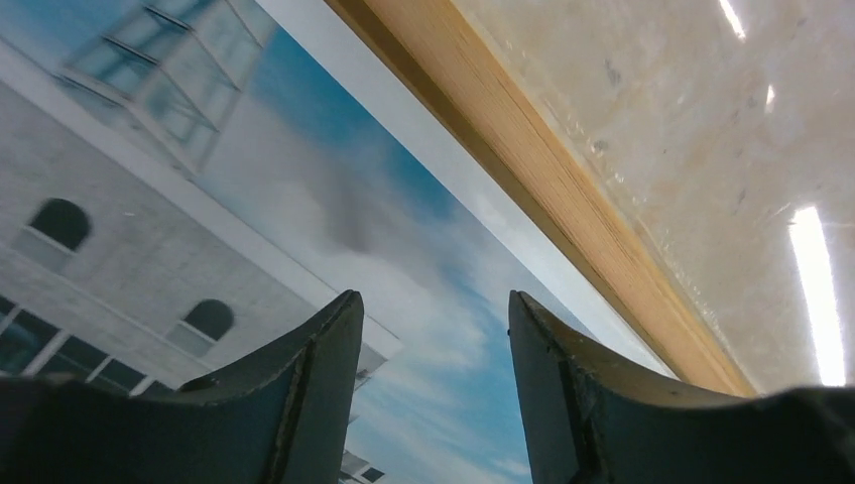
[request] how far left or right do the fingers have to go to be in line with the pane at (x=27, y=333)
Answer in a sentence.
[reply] That's 0.162 m to the left.
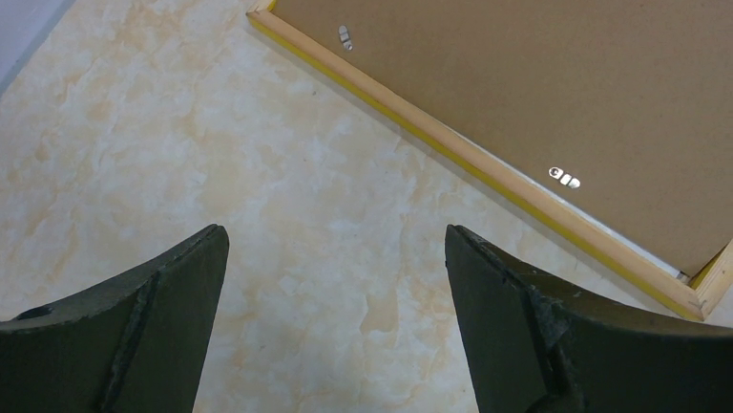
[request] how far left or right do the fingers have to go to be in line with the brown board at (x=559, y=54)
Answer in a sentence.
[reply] That's 0.167 m to the right.
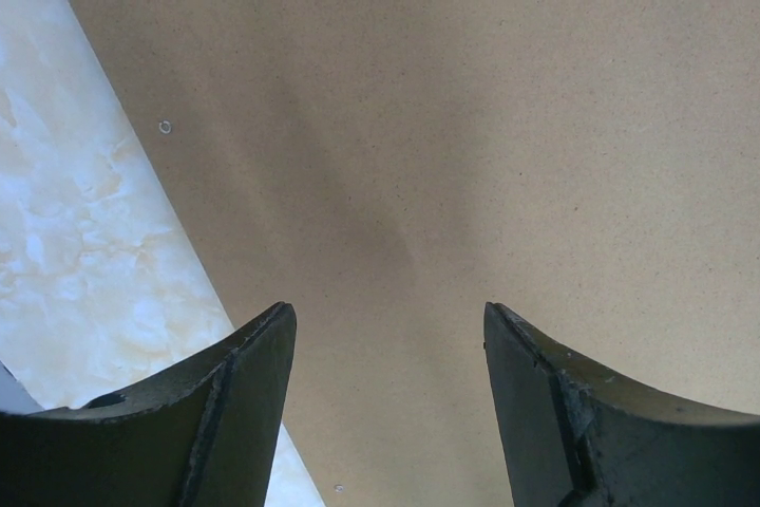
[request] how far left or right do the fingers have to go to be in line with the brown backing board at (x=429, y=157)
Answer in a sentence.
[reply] That's 0.016 m to the right.
